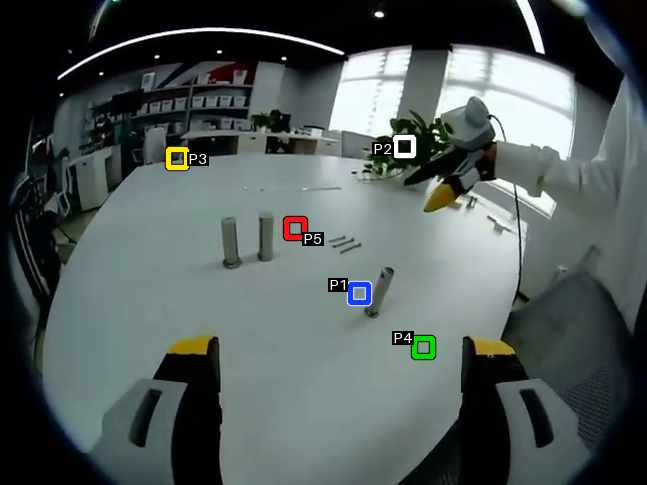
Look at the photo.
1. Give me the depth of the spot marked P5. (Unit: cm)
Approx. 38.3 cm.
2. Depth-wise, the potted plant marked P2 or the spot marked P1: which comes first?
The spot marked P1.
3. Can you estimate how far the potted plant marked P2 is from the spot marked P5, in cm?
Approx. 70.1 cm.
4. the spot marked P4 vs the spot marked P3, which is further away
The spot marked P3.
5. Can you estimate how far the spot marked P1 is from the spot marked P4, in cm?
Approx. 10.6 cm.
